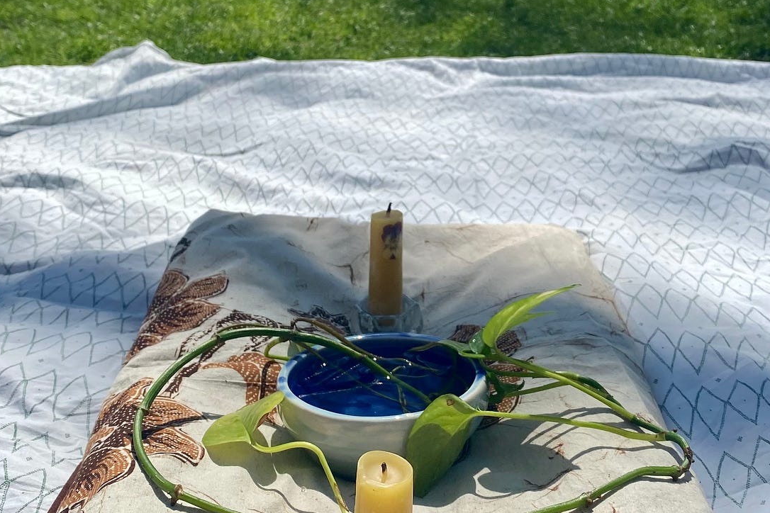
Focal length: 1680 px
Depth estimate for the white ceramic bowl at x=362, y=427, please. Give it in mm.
The white ceramic bowl at x=362, y=427 sits about 985 mm away.
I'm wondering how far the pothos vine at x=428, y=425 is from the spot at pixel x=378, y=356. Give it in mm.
About 124 mm, straight-line.
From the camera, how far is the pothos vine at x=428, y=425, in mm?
Estimated at 973 mm.
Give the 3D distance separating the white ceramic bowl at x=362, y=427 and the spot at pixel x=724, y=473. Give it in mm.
295 mm
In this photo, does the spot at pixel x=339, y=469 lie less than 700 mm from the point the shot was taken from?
No.
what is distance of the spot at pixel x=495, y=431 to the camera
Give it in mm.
The spot at pixel x=495, y=431 sits about 1051 mm away.
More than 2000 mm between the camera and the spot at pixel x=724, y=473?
No.
